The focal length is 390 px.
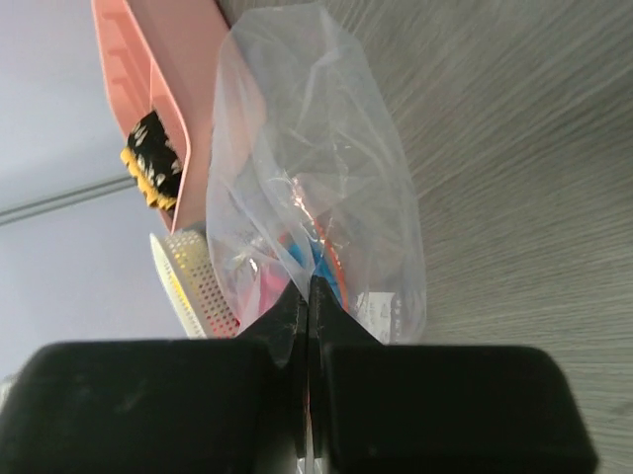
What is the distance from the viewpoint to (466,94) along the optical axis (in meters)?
0.190

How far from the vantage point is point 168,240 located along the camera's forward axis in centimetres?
70.1

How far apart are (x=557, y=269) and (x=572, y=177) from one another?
0.153 feet

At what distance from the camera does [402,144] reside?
9.38 inches

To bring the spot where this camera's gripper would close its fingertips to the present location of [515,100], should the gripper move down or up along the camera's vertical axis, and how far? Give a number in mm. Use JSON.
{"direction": "up", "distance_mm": 79}

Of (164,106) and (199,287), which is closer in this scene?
(164,106)

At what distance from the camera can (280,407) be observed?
0.053 m

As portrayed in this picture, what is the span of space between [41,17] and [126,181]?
51.4cm

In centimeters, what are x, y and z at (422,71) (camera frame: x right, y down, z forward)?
(5.6, -8.9, 20.6)

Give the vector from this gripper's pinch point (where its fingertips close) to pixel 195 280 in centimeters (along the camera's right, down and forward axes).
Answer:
(-21.2, 6.0, 52.7)

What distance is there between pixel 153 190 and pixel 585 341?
0.447 metres

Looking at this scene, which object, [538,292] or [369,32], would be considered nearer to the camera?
[538,292]

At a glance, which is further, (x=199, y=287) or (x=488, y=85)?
(x=199, y=287)

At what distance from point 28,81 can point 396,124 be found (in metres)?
0.583

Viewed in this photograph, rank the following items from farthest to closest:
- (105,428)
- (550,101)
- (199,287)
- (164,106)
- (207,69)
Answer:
(199,287)
(164,106)
(207,69)
(550,101)
(105,428)

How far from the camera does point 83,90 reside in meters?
0.620

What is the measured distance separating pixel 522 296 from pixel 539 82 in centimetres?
10.9

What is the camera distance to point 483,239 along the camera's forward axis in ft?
0.705

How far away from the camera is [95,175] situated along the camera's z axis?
89.2 centimetres

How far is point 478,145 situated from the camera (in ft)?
0.643

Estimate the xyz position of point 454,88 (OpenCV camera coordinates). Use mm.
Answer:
(69, -75, 195)

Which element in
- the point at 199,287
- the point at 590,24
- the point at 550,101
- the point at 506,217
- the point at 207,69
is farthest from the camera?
the point at 199,287

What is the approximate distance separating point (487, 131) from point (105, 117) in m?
0.727

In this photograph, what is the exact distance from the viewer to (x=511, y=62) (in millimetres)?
167

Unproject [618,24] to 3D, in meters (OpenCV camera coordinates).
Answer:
(0.105, -0.074, 0.134)

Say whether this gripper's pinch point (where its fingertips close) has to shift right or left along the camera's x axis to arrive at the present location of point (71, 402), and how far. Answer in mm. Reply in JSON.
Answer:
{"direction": "left", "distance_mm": 17}

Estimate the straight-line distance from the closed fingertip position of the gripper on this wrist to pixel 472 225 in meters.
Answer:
0.115
